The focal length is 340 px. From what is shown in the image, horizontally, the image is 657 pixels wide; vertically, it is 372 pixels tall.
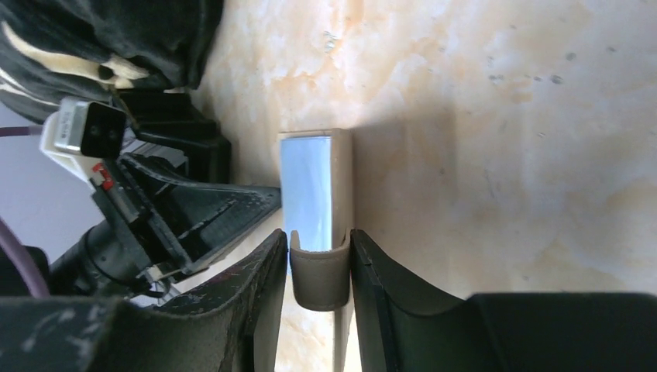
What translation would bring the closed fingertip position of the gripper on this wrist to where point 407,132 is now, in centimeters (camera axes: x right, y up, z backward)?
(4.2, 4.7, -1.2)

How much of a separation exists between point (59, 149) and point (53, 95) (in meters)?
0.236

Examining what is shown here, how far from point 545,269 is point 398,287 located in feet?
0.246

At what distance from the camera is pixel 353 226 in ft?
0.649

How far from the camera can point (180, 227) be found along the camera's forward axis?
0.242 meters

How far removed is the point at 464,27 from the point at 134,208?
224mm

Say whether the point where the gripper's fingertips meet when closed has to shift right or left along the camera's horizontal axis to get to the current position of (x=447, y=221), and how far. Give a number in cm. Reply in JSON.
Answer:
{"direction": "right", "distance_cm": 5.8}

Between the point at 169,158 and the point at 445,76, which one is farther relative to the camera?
the point at 169,158

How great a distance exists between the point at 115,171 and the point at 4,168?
1.890 feet

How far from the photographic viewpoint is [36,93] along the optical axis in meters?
0.410

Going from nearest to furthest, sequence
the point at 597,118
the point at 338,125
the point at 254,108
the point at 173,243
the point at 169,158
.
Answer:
the point at 597,118, the point at 338,125, the point at 173,243, the point at 254,108, the point at 169,158

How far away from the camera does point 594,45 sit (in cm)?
10.2

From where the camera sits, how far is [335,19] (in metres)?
0.188

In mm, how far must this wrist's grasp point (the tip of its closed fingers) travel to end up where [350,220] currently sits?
49

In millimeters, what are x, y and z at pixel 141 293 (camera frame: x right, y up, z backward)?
(-143, -80, -253)

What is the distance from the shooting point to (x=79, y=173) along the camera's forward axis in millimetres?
240

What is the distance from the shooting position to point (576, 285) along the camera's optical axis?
0.115 metres

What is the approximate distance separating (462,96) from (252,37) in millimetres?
188

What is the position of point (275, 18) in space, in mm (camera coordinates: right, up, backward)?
(-37, 119, -234)

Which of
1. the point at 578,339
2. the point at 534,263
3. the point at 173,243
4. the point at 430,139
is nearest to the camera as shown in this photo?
the point at 578,339

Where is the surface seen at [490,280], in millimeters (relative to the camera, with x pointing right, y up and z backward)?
(68, -39, -140)

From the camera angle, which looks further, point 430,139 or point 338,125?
point 338,125

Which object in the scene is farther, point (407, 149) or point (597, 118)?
point (407, 149)

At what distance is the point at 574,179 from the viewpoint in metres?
0.111

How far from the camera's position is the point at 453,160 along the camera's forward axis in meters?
0.144

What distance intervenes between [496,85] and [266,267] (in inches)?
4.18

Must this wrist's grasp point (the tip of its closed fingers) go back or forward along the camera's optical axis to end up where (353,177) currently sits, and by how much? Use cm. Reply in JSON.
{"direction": "forward", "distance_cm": 4.7}
